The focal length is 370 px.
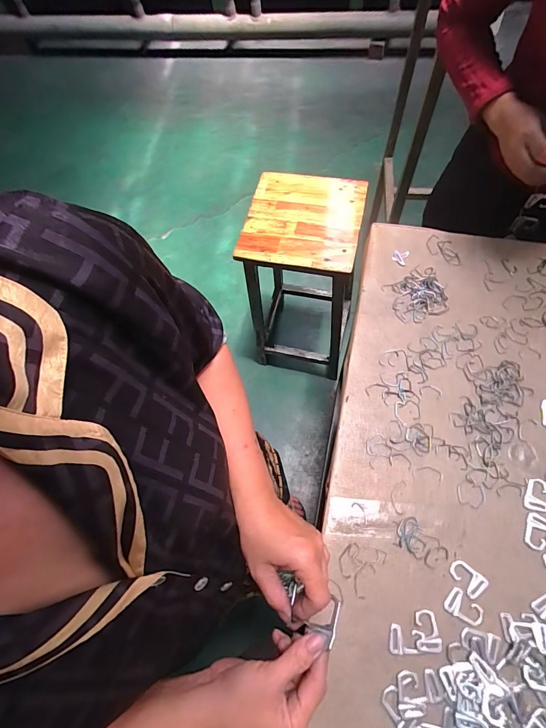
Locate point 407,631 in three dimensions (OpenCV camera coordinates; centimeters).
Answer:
(16.0, 31.7, 43.0)

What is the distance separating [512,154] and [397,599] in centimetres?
68.4

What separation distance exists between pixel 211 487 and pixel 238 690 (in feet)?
0.52

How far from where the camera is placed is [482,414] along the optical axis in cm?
53.4

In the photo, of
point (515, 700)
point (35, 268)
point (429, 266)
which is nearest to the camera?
point (35, 268)

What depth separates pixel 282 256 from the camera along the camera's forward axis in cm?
89.0

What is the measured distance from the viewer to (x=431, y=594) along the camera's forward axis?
0.44m

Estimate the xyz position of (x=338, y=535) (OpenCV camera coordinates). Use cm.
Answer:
(8.6, 22.3, 47.7)

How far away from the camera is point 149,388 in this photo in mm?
269

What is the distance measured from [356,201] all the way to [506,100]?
39.4cm

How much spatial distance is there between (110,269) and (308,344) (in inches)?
52.37

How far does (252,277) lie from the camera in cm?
105.4

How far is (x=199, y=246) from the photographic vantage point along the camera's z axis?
1793 millimetres

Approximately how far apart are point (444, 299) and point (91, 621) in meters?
0.63

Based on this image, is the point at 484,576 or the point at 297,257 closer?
the point at 484,576

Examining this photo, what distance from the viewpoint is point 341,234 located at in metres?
0.91

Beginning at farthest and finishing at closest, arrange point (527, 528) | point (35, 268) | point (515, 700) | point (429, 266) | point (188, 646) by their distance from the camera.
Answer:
point (429, 266), point (527, 528), point (515, 700), point (188, 646), point (35, 268)

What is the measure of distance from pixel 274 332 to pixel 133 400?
4.291ft

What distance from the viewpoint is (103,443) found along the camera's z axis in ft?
0.72

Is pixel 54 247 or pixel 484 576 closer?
pixel 54 247

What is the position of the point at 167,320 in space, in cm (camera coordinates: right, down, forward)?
(-7.5, -3.1, 26.3)

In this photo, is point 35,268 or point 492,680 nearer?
point 35,268

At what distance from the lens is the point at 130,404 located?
0.25 meters
